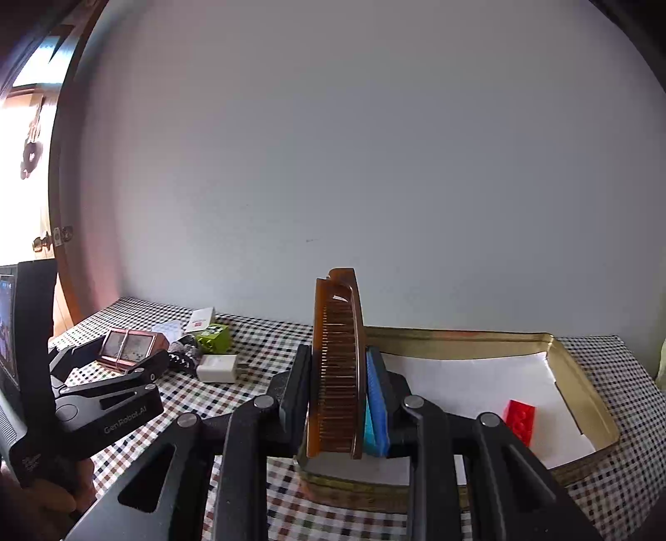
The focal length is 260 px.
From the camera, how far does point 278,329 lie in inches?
15.49

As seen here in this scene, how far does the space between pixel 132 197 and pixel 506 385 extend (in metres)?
0.753

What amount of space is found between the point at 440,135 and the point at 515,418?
0.332 metres

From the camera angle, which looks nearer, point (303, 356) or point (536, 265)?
point (303, 356)

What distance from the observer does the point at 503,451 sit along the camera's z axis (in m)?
0.052

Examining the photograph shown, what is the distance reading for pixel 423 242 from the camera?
0.326 m

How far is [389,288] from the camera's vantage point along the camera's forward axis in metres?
0.360

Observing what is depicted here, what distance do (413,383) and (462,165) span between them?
275 mm

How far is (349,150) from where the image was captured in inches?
11.98

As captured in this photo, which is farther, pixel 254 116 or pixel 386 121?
pixel 254 116

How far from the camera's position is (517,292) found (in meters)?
0.313

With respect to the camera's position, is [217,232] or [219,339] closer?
[219,339]

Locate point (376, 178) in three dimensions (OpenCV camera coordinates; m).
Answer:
(0.055, -0.140, 0.311)

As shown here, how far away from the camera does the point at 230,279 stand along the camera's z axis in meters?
0.421

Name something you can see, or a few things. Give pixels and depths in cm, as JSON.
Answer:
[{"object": "red brick", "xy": [518, 420], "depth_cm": 16.4}, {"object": "brown comb", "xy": [337, 366], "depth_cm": 11.1}, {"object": "white charger", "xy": [217, 368], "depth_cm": 27.0}]

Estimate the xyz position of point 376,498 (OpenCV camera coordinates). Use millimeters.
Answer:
(27, 136, 120)

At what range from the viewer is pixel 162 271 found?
46.0cm

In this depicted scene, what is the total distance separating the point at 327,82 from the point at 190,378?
0.435 m
